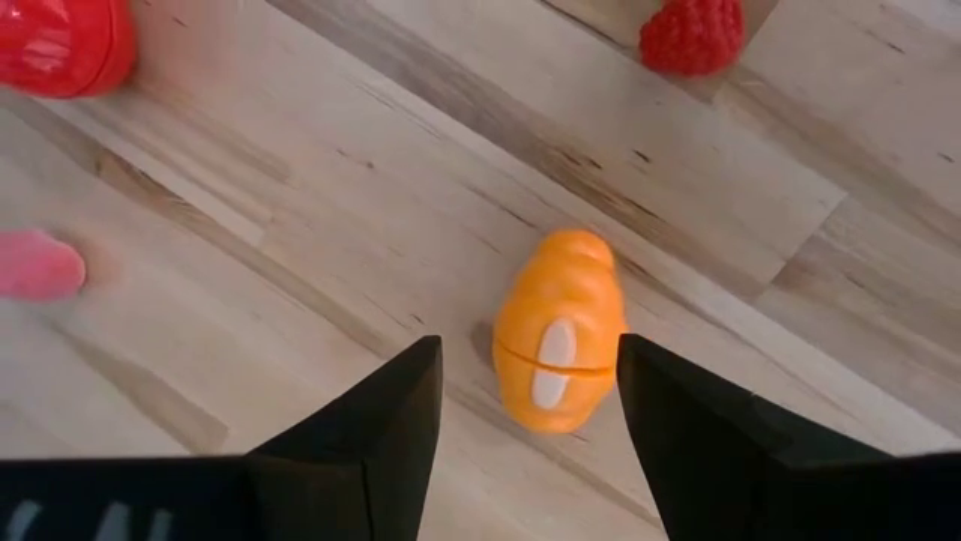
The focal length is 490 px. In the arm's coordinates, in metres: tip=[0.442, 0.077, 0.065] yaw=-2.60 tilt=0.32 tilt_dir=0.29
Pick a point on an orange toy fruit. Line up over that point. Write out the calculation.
Orange toy fruit: pixel (559, 325)
Going straight down, the gripper lands at: (566, 296)
Gap right in the image: about -0.001 m
Gap up in the image: about -0.008 m
Image right, in the arm's axes = (cos(yaw), sin(yaw)) = (cos(-2.60), sin(-2.60)) = (-0.857, -0.516)
Image up, in the arm's axes = (-sin(yaw), cos(yaw)) = (0.516, -0.857)
Move = gap right * image right + gap up * image up = -0.001 * (-0.857, -0.516) + (-0.008) * (0.516, -0.857) = (-0.003, 0.007) m
Goal = tip + move = (0.442, 0.077) + (-0.003, 0.007) = (0.439, 0.084) m
Distance to move = sqrt((-0.003)^2 + 0.007^2) = 0.008 m
Lined up before the move (within 0.02 m)? 0.008 < 0.02, so yes
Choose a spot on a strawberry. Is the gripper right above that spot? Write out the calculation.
Strawberry: pixel (692, 36)
Going straight down, the gripper lands at: (566, 296)
Gap right in the image: about 0.029 m
Gap up in the image: about 0.073 m
Image right, in the arm's axes = (cos(yaw), sin(yaw)) = (cos(-2.60), sin(-2.60)) = (-0.857, -0.516)
Image up, in the arm's axes = (-sin(yaw), cos(yaw)) = (0.516, -0.857)
Move = gap right * image right + gap up * image up = 0.029 * (-0.857, -0.516) + 0.073 * (0.516, -0.857) = (0.013, -0.078) m
Goal = tip + move = (0.442, 0.077) + (0.013, -0.078) = (0.455, -0.001) m
Distance to move = sqrt(0.013^2 + (-0.078)^2) = 0.079 m
Lined up (within 0.02 m)? 0.079 >= 0.02, so no
